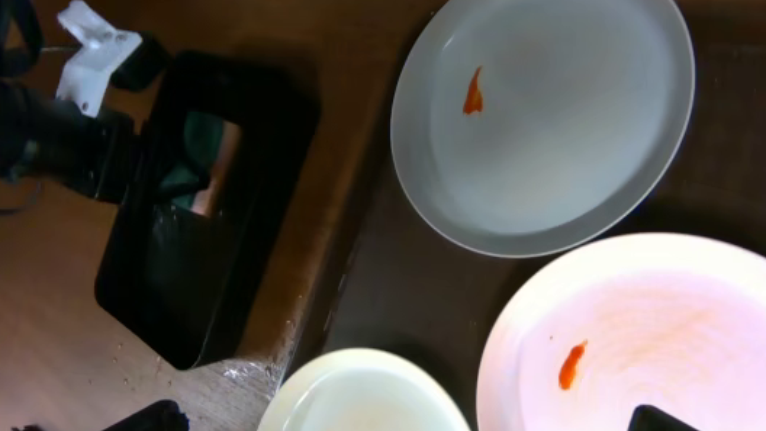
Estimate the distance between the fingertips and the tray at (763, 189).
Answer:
roughly 257 mm
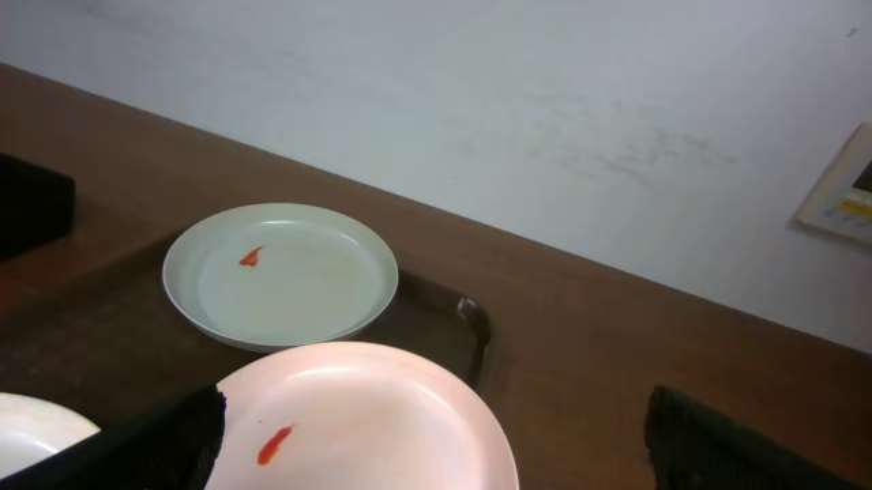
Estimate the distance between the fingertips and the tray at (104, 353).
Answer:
roughly 293 mm
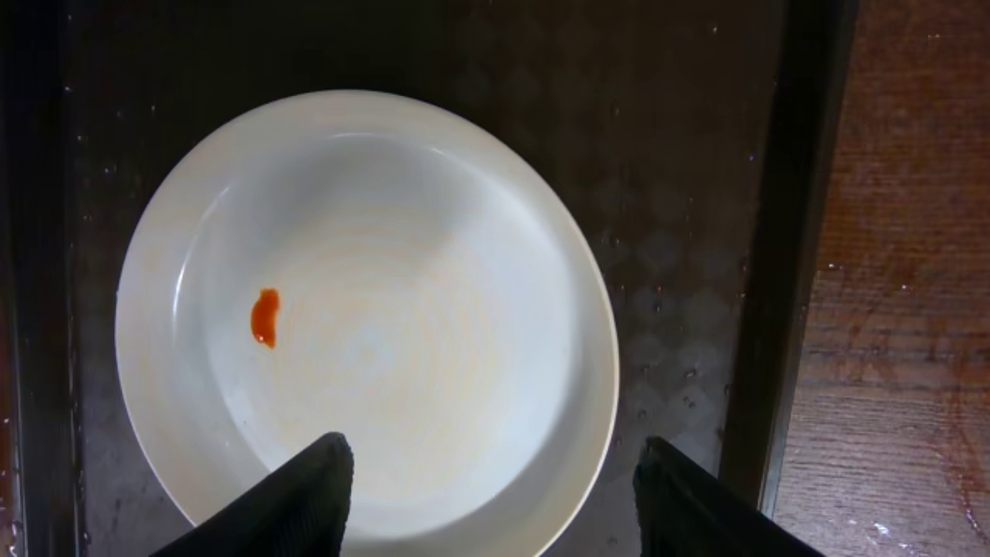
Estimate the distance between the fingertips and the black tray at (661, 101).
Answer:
roughly 136 mm
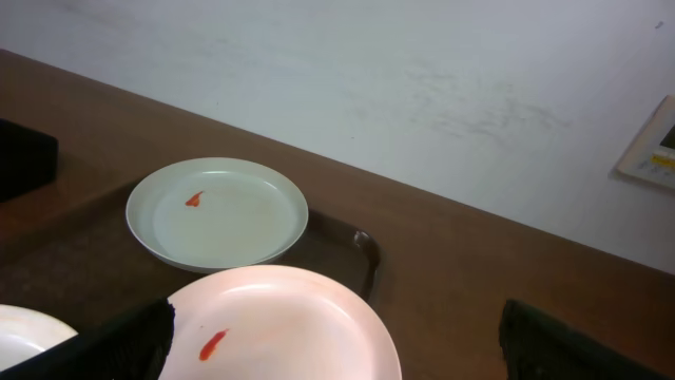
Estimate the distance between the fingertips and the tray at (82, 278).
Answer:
roughly 289 mm
